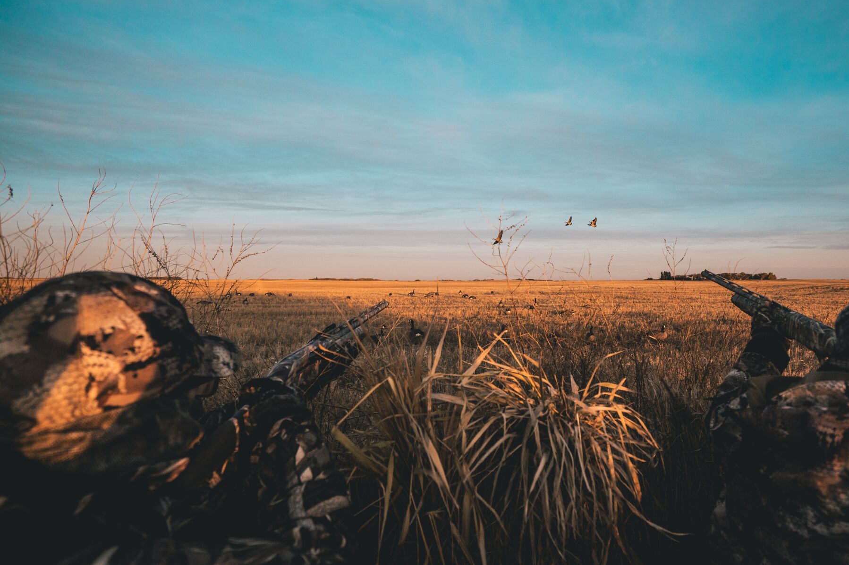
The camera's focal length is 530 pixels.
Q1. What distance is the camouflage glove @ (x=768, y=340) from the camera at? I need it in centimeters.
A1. 153.6 centimetres from the camera.

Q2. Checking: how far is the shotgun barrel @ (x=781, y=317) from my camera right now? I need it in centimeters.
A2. 176.1 centimetres from the camera.

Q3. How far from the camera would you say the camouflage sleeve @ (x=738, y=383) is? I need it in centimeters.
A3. I'd say 128.0 centimetres.

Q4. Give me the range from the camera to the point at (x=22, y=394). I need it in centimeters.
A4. That's 74.0 centimetres.

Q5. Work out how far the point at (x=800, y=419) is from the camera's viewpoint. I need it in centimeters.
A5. It's 91.9 centimetres away.

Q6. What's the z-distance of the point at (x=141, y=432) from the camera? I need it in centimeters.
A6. The depth is 81.8 centimetres.

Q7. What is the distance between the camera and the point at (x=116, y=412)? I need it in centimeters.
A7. It's roughly 80.2 centimetres from the lens.

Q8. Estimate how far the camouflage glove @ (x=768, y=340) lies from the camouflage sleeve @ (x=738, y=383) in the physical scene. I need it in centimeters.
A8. The distance is about 34.0 centimetres.

